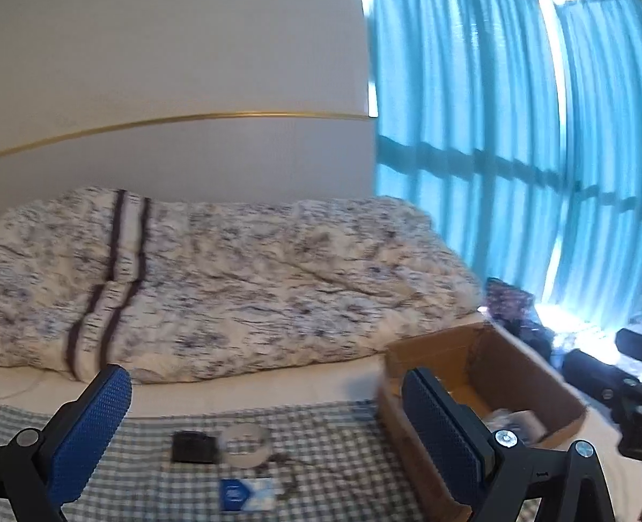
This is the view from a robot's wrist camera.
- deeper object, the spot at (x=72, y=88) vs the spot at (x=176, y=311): The spot at (x=72, y=88)
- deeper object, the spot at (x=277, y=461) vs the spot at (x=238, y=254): The spot at (x=238, y=254)
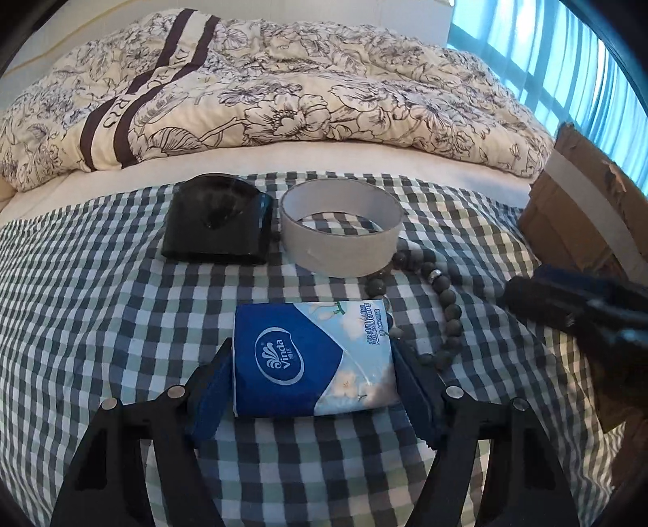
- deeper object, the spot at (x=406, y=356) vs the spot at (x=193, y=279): The spot at (x=193, y=279)
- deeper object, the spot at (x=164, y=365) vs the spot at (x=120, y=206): The spot at (x=120, y=206)
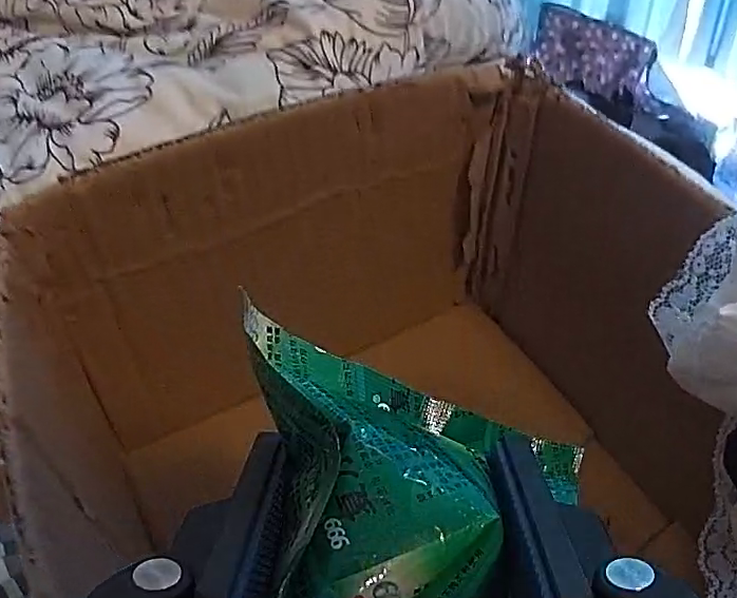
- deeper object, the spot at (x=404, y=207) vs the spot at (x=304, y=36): The spot at (x=304, y=36)
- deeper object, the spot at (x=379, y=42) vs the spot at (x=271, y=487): The spot at (x=379, y=42)
